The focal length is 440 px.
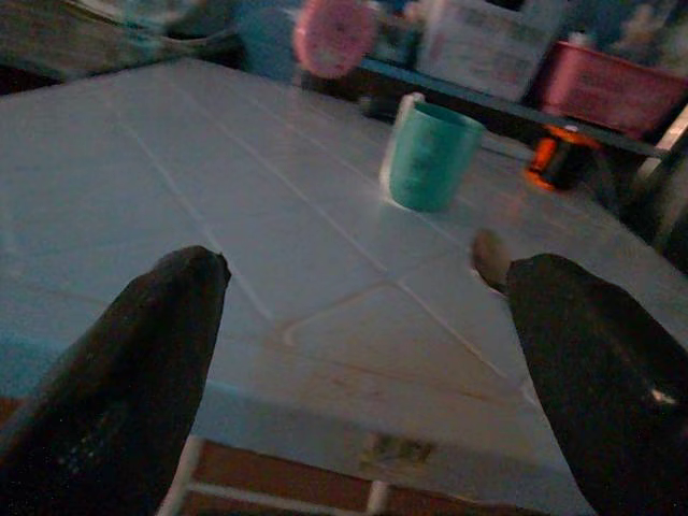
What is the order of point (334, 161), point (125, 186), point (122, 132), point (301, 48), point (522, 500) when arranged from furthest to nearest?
point (301, 48) > point (334, 161) > point (122, 132) > point (125, 186) > point (522, 500)

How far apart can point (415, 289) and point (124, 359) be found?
26.0 cm

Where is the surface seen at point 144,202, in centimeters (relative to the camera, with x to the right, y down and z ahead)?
(-14.0, -3.4, 30.4)

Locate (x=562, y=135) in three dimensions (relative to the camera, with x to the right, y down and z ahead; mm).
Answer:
(334, -175, 656)

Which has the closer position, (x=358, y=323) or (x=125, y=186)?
(x=358, y=323)

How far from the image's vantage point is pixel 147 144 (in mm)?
401

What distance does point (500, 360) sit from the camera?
0.858 ft

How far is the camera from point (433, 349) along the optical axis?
0.833 ft

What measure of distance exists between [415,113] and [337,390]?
0.866 feet

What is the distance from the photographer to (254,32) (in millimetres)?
992

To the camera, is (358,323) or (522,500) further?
(358,323)

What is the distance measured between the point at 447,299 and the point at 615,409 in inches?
9.65

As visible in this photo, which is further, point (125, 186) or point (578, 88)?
point (578, 88)

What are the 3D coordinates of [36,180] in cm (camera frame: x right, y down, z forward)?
(-20.6, -4.7, 28.9)

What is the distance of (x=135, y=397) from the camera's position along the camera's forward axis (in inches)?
2.37

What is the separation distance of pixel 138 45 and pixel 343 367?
0.724m

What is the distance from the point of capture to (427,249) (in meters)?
0.367

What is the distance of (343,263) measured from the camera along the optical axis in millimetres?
310

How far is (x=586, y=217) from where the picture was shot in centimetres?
62.0

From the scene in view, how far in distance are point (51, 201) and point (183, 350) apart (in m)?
0.257

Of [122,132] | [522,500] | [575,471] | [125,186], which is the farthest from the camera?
[122,132]

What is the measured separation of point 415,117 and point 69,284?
0.291 meters

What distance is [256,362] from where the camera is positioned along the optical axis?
0.206 metres
